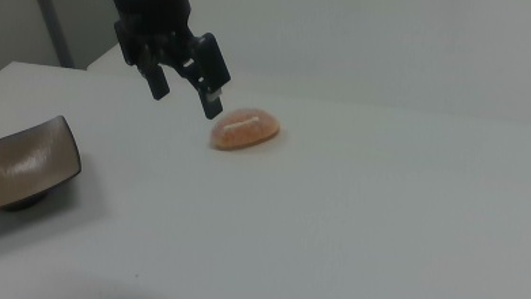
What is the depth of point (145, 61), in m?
0.922
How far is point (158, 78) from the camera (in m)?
0.966
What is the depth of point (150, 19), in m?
0.843
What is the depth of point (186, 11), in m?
0.869
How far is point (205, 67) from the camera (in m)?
0.858
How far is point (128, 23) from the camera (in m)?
0.855
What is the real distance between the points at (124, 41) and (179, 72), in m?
0.095
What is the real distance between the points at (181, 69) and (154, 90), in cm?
9.6
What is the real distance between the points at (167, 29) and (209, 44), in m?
0.046
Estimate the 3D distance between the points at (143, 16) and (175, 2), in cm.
3.7
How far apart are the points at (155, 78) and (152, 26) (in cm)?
12.3
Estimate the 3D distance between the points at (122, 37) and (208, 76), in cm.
13.5
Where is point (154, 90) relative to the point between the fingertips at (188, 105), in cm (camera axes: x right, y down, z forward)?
-4.1, -1.8, 1.3
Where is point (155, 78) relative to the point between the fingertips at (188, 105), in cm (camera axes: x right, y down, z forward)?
-3.9, -3.2, 1.0
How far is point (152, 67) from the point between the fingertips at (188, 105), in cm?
6.1
